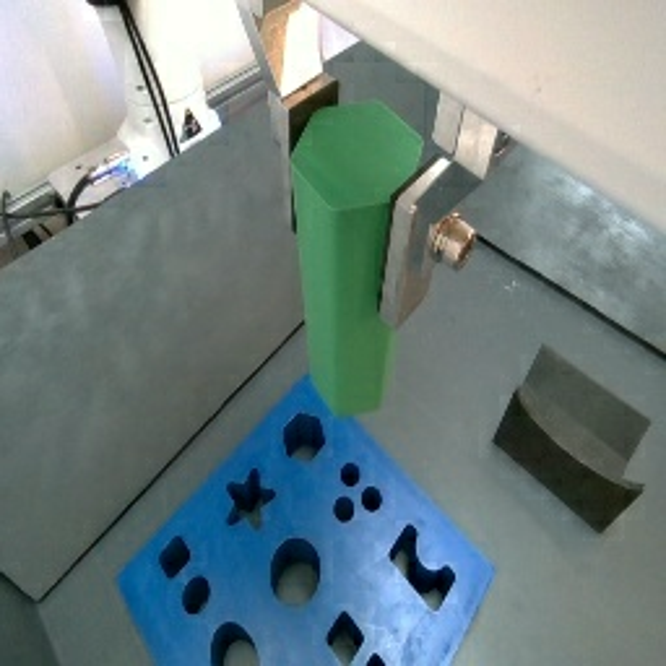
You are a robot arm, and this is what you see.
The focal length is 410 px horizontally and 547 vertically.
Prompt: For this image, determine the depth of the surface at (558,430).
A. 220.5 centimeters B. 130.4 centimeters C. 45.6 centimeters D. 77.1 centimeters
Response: C.

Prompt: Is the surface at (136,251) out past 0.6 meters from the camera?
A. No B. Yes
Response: A.

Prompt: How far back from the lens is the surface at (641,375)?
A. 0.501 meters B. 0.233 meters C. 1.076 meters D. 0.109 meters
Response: A.

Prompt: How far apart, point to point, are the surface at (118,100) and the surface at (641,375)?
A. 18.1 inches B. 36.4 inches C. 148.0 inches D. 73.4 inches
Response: B.

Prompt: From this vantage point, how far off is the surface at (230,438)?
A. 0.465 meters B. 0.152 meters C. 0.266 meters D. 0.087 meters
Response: A.

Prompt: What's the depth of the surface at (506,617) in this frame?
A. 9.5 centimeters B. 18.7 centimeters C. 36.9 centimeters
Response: C.

